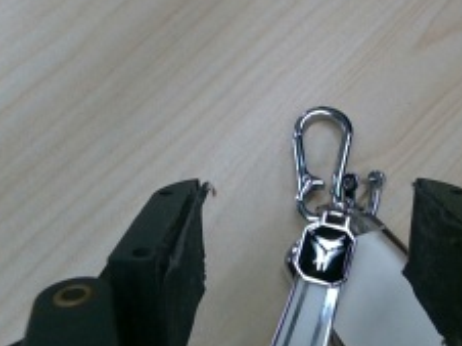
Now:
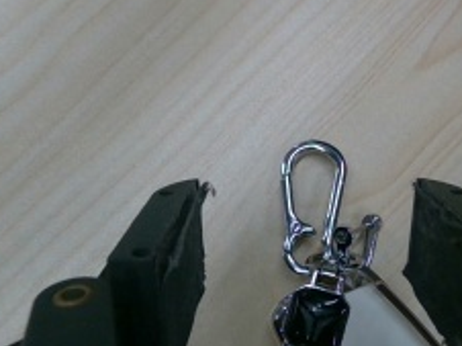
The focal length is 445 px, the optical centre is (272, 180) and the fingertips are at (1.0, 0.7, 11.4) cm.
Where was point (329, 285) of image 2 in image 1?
[337, 223]
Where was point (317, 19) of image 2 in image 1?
[326, 4]
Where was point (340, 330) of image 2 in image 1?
[348, 261]
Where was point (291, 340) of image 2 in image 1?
[302, 269]
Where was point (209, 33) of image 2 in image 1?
[228, 16]
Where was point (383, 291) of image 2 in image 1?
[387, 235]
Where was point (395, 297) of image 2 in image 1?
[399, 242]
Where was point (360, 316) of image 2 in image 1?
[367, 257]
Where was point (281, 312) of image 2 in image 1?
[292, 253]
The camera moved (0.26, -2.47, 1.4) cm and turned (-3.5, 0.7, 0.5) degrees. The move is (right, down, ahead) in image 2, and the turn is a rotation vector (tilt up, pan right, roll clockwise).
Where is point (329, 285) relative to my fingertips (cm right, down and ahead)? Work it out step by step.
In image 1: (337, 223)
Lens distortion: small
Corrected for the turn = (337, 223) rotated by (3.5, -0.7, -0.5) degrees = (331, 195)
Shift in y = 195 - 285 = -90 px
Pixels from centre = 195 - 180 = 15 px
Depth = (focal length · move down - pixels from centre · move ahead) / shift = (445 · (-2.47) - 15 · 1.4) / (-90) = (-1099.15 - 21) / (-90) = -1120.15 / (-90) = 12.4 cm
Right of the camera = (x - centre x) · depth / focal length = (329 - 272) · 12.4 / 445 = 1.6 cm
Down from the camera = (y - centre y) · depth / focal length = (285 - 180) · 12.4 / 445 = 2.9 cm
Offset = (right, down, depth) - fingertips = (1.6, 2.9, 12.4) - (1.0, 0.7, 11.4) = (0.6, 2.2, 1.0) cm
Would closing now pinch that exact spot? no
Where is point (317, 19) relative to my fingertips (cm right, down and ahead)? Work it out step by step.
In image 1: (326, 4)
Lens distortion: small
Corrected for the turn = (326, 4) rotated by (3.5, -0.7, -0.5) degrees = (320, -28)
Shift in y = -28 - 19 = -47 px
Pixels from centre = -28 - 180 = -208 px
Depth = (focal length · move down - pixels from centre · move ahead) / shift = (445 · (-2.47) - (-208) · 1.4) / (-47) = (-1099.15 - (-291.2)) / (-47) = -807.95 / (-47) = 17.2 cm
Right of the camera = (x - centre x) · depth / focal length = (317 - 272) · 17.2 / 445 = 1.7 cm
Down from the camera = (y - centre y) · depth / focal length = (19 - 180) · 17.2 / 445 = -6.2 cm
Offset = (right, down, depth) - fingertips = (1.7, -6.2, 17.2) - (1.0, 0.7, 11.4) = (0.7, -6.9, 5.8) cm
Would closing now pinch that exact spot? no
